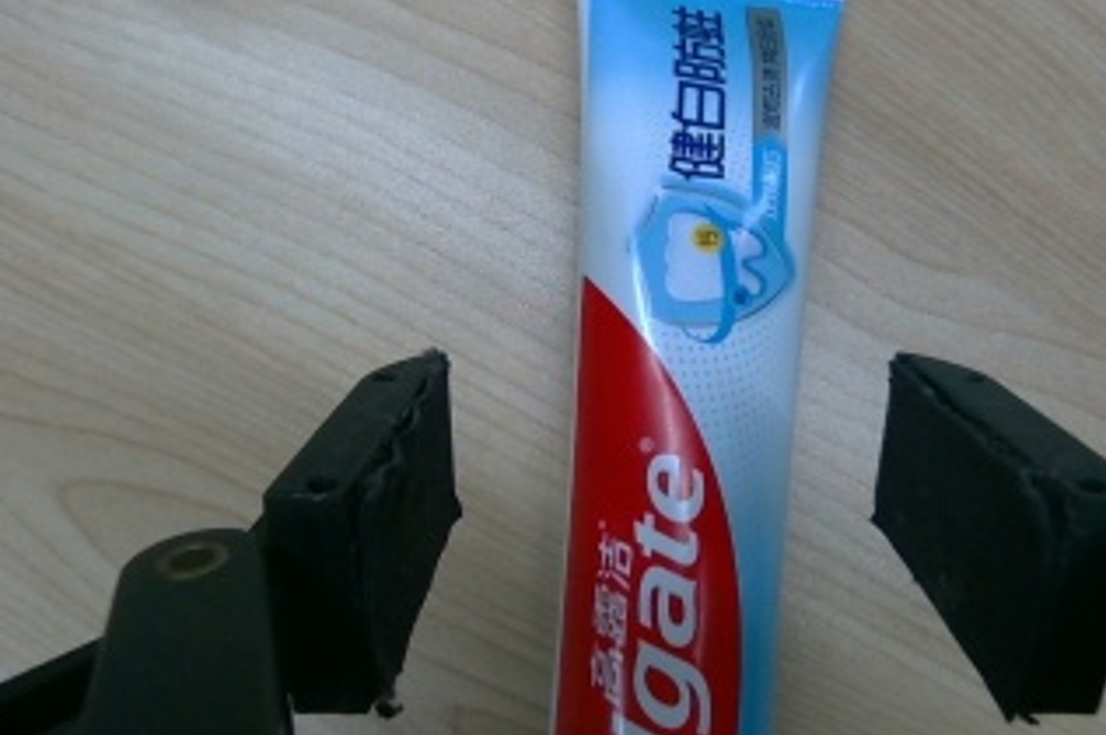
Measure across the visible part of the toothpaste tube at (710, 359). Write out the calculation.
True size ≈ 4.0 cm
Endpoints: (579, 355), (799, 363)
Size in pixels = √((799 - 579)² + (363 - 355)²) = 220 px
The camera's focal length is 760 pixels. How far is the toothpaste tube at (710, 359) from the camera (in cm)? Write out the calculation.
Distance = focal length · true size / size in pixels = 760 · 4.0 / 220 = 13.8 cm
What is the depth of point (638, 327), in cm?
13.1
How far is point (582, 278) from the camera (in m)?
0.14
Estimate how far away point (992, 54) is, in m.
0.17
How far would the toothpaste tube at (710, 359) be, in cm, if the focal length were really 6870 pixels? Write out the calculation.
Distance = focal length · true size / size in pixels = 6870 · 4.0 / 220 = 124.9 cm
